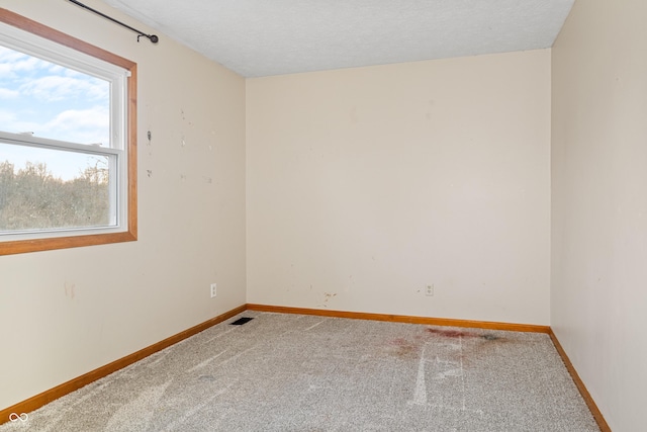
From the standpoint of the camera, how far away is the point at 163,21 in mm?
2996

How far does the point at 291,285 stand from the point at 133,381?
75.3 inches

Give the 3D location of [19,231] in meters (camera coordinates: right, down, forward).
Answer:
(-1.61, 0.08, 2.26)

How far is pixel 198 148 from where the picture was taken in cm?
363

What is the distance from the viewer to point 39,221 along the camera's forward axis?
237 centimetres

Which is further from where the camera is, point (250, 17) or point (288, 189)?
point (288, 189)

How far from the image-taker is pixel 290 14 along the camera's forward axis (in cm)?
290

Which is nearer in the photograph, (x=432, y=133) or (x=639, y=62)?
(x=639, y=62)

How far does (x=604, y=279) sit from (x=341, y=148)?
254cm

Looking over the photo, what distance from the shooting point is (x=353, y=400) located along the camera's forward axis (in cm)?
238

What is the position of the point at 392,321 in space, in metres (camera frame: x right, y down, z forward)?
(0.64, 0.98, 3.97)

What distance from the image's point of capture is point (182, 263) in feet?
11.3

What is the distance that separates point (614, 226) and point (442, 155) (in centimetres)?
198

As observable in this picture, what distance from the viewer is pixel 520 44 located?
344cm

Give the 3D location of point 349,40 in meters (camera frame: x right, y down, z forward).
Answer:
(0.20, -1.38, 3.37)

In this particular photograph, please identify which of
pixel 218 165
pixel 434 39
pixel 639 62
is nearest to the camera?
pixel 639 62

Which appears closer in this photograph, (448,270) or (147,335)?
(147,335)

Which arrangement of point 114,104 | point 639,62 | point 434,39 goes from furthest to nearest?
1. point 434,39
2. point 114,104
3. point 639,62

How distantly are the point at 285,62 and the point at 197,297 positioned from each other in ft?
7.33

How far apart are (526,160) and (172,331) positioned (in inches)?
127

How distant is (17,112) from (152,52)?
1.12 meters

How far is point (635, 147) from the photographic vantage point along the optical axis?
1.70 meters

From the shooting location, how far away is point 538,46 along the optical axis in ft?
11.4
